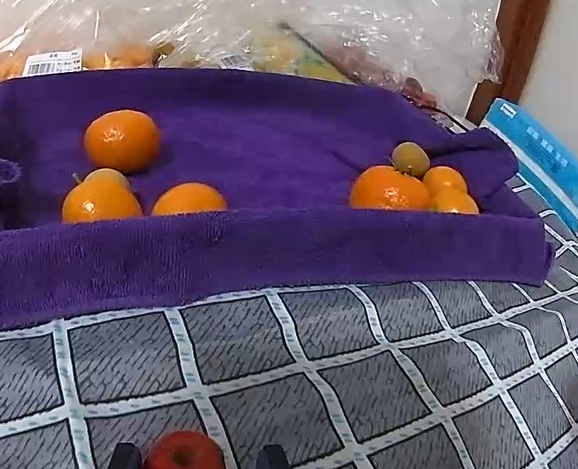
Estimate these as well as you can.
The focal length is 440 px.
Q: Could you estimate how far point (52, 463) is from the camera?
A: 0.096 m
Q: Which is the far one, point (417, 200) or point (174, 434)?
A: Point (417, 200)
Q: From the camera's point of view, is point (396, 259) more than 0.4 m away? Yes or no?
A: No
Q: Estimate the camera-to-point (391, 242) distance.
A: 0.198 m
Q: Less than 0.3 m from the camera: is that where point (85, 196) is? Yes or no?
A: Yes
